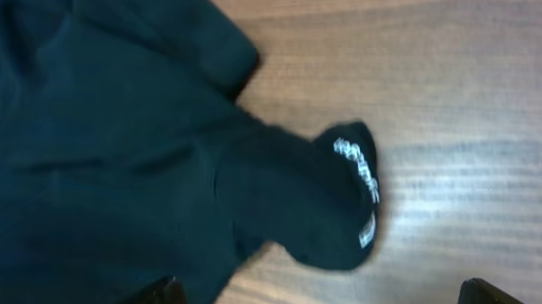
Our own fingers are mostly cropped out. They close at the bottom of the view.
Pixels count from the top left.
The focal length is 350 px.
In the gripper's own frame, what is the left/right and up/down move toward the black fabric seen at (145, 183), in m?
You'd move 0.147 m left and 0.058 m down.
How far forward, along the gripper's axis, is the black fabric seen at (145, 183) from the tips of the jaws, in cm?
The black fabric seen at (145, 183): 18.3 cm.
